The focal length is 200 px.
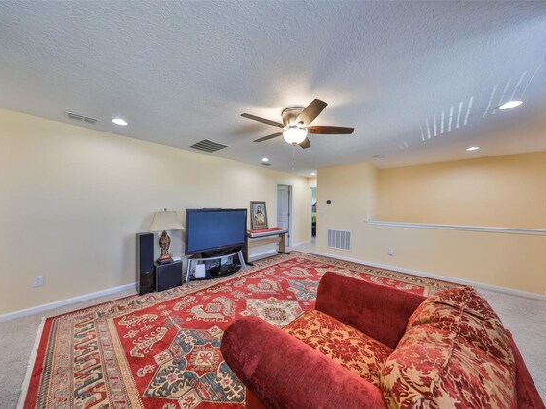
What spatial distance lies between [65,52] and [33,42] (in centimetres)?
15

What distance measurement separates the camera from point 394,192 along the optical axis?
5144 millimetres

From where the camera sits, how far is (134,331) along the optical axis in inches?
82.0

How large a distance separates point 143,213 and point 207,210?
98 cm

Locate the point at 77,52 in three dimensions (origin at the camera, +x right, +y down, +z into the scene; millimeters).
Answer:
(-1334, -1039, 1382)

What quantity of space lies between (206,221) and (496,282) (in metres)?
4.91

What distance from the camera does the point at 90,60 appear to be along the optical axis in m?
1.45

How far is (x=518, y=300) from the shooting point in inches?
115

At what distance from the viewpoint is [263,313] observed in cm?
246

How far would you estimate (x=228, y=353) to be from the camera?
96 cm

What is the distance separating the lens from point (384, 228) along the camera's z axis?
14.2ft

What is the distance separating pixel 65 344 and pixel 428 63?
3863 millimetres

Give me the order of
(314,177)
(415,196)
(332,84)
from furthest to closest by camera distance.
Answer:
1. (314,177)
2. (415,196)
3. (332,84)

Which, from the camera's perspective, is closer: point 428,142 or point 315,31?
point 315,31

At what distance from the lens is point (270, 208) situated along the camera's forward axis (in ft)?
17.7

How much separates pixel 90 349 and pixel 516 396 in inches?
110

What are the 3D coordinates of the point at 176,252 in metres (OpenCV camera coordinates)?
(-1.72, 0.85, 3.62)

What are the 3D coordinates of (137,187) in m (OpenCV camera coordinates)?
(-2.14, -0.27, 3.21)

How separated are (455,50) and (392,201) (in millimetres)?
4357

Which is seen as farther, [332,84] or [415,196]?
[415,196]

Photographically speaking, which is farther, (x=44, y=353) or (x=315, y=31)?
(x=44, y=353)

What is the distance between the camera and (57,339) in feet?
6.41

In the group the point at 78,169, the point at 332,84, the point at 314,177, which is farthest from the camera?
the point at 314,177
